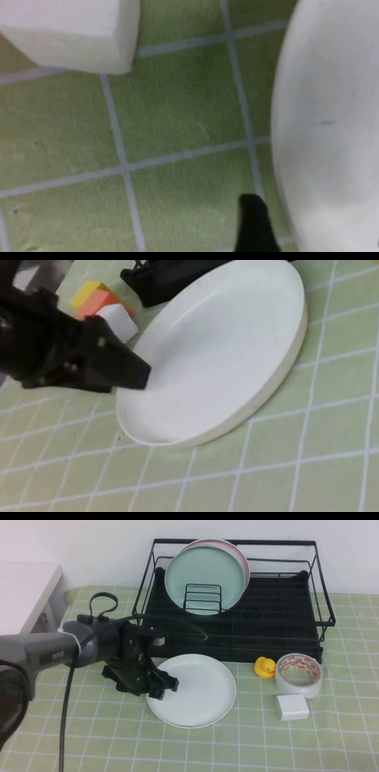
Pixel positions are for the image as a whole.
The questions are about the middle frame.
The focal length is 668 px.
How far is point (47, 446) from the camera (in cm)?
61.0
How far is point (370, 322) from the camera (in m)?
0.467
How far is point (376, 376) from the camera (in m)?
0.434
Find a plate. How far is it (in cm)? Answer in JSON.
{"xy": [221, 347], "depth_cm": 54.9}
